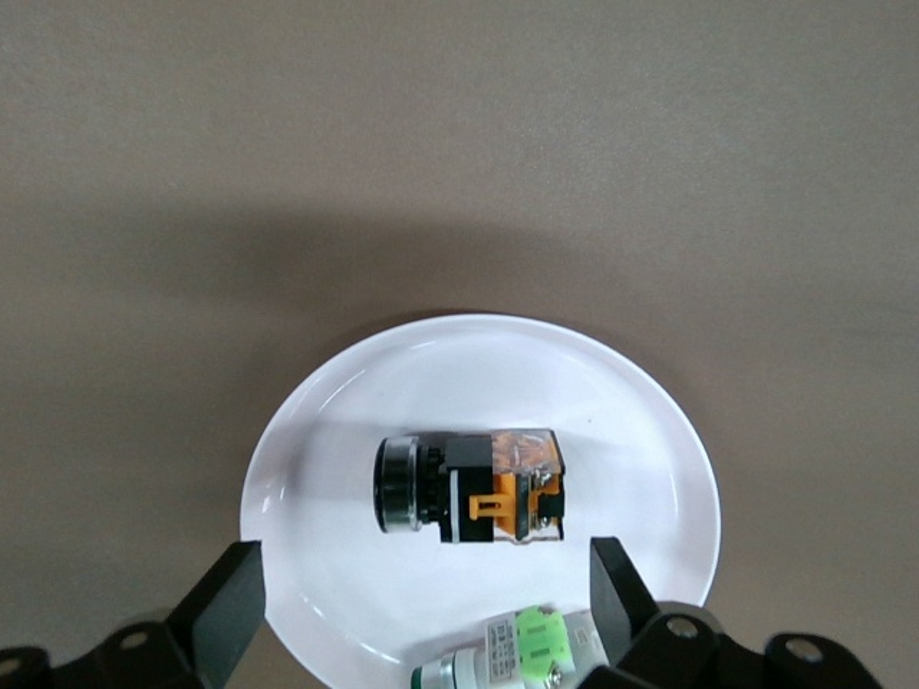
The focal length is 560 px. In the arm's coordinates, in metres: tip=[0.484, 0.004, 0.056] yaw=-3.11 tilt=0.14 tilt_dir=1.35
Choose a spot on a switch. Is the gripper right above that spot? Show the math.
Switch: at (467, 490)
Where the gripper would land: (433, 502)
Gap right in the image: about 0.011 m
Gap up in the image: about 0.005 m
Image right, in the arm's axes = (cos(yaw), sin(yaw)) = (cos(-3.11), sin(-3.11)) = (-1.000, -0.032)
Image up, in the arm's axes = (-sin(yaw), cos(yaw)) = (0.032, -1.000)
Move = gap right * image right + gap up * image up = 0.011 * (-1.000, -0.032) + 0.005 * (0.032, -1.000) = (-0.011, -0.005) m
New position = tip + move = (0.484, 0.004) + (-0.011, -0.005) = (0.473, -0.001) m
Distance to move = sqrt((-0.011)^2 + (-0.005)^2) = 0.012 m
Lined up (within 0.02 m)? 0.012 < 0.02, so yes
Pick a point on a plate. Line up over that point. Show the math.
Plate: at (323, 460)
Where the gripper would land: (433, 502)
Gap right in the image: about -0.046 m
Gap up in the image: about 0.000 m
Image right, in the arm's axes = (cos(yaw), sin(yaw)) = (cos(-3.11), sin(-3.11)) = (-1.000, -0.032)
Image up, in the arm's axes = (-sin(yaw), cos(yaw)) = (0.032, -1.000)
Move = gap right * image right + gap up * image up = -0.046 * (-1.000, -0.032) + 0.000 * (0.032, -1.000) = (0.046, 0.001) m
New position = tip + move = (0.484, 0.004) + (0.046, 0.001) = (0.530, 0.005) m
Distance to move = sqrt(0.046^2 + 0.001^2) = 0.046 m
Lined up already (within 0.02 m)? 0.046 >= 0.02, so no
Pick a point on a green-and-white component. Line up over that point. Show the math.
Green-and-white component: at (524, 650)
Where the gripper would land: (433, 502)
Gap right in the image: about 0.034 m
Gap up in the image: about -0.074 m
Image right, in the arm's axes = (cos(yaw), sin(yaw)) = (cos(-3.11), sin(-3.11)) = (-1.000, -0.032)
Image up, in the arm's axes = (-sin(yaw), cos(yaw)) = (0.032, -1.000)
Move = gap right * image right + gap up * image up = 0.034 * (-1.000, -0.032) + (-0.074) * (0.032, -1.000) = (-0.036, 0.073) m
New position = tip + move = (0.484, 0.004) + (-0.036, 0.073) = (0.448, 0.077) m
Distance to move = sqrt((-0.036)^2 + 0.073^2) = 0.081 m
Lined up already (within 0.02 m)? 0.081 >= 0.02, so no
